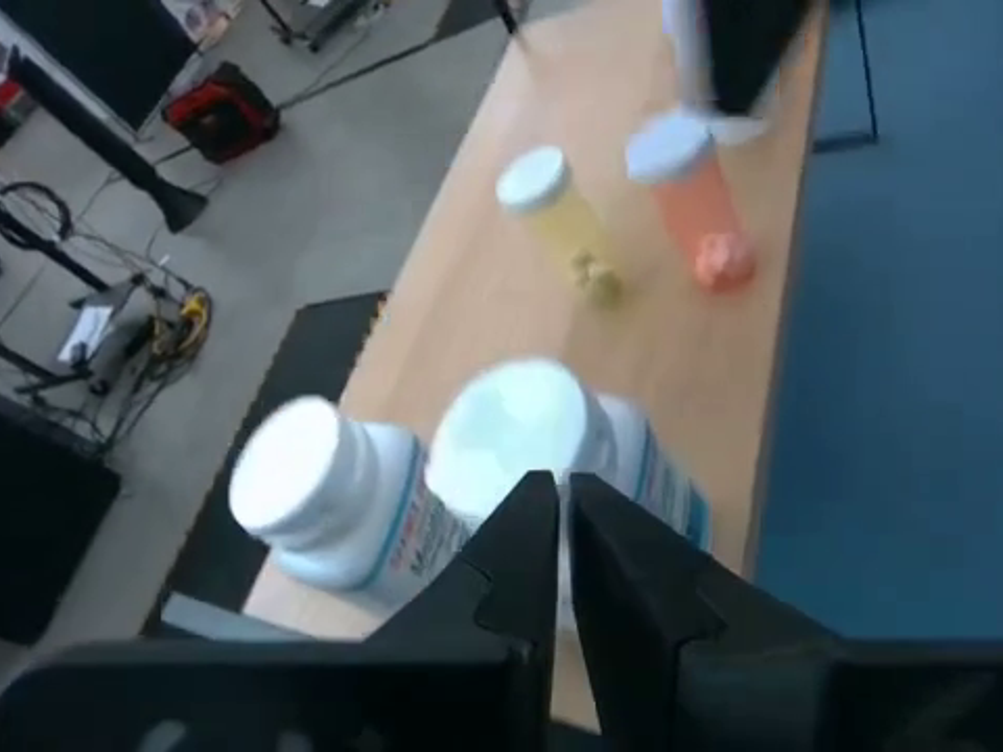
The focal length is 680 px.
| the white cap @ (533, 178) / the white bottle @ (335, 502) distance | 13 cm |
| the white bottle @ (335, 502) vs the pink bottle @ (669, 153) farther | the pink bottle |
